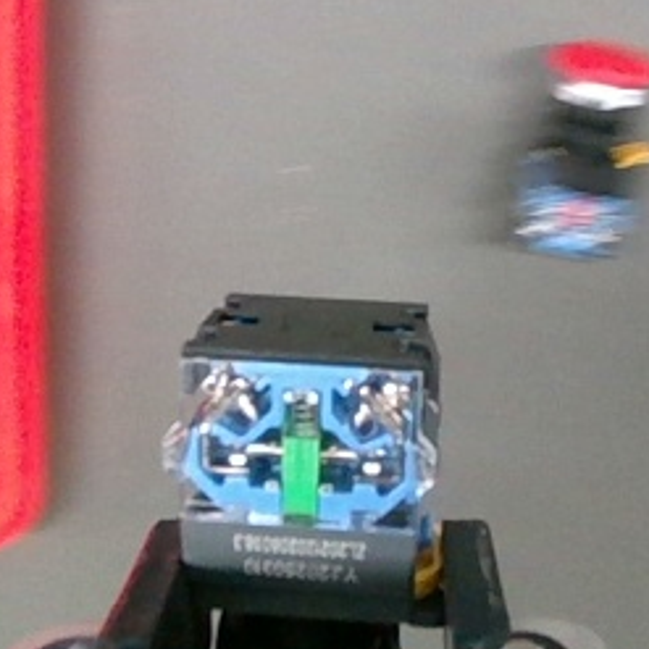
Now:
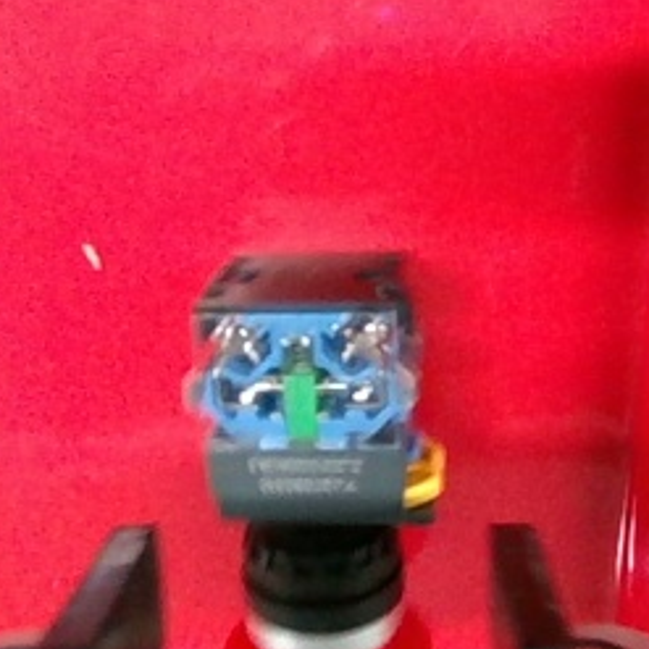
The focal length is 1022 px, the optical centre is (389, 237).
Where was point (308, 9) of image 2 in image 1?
out of view
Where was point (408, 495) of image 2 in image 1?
moved
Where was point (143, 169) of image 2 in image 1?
out of view
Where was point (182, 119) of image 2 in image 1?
out of view
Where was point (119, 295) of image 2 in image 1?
out of view
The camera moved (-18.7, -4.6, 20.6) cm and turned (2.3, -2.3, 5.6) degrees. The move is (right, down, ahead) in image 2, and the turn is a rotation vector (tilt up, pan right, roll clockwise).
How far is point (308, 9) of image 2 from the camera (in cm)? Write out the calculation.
In image 1: out of view, so can't triangulate
Estimated depth: about 16.9 cm
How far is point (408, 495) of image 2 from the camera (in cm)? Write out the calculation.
In image 1: it moved, so can't triangulate
Estimated depth: about 17.1 cm
